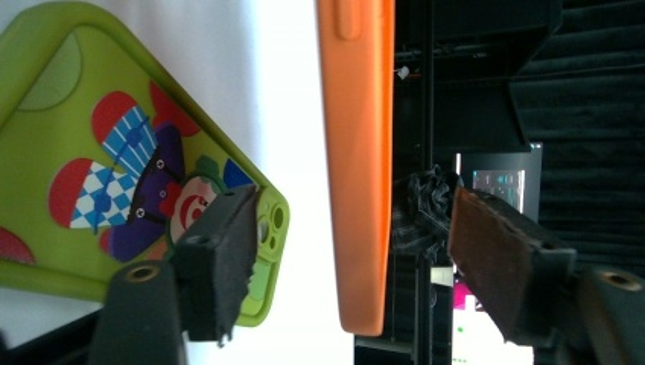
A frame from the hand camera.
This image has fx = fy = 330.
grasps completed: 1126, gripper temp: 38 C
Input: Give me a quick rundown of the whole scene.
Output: An open dark gripper is over a white surface, with a long orange bar between its jaws. To the left is a green plastic item decorated with a cartoon clown. The right side is mostly dark, with black framing, some cables and a lit screen.
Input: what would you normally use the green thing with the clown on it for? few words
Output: Probably holding or carrying small items; it looks like a tray or case.
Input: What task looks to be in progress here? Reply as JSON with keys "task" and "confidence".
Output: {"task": "positioning the open gripper over an orange bar at the edge of a white surface, possibly to grasp it", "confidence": "low"}
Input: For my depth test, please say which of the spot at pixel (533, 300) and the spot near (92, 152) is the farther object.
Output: Out of the spot at pixel (533, 300) and the spot near (92, 152), the one further from the camera is the spot near (92, 152).
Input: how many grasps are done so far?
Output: 1126 grasps
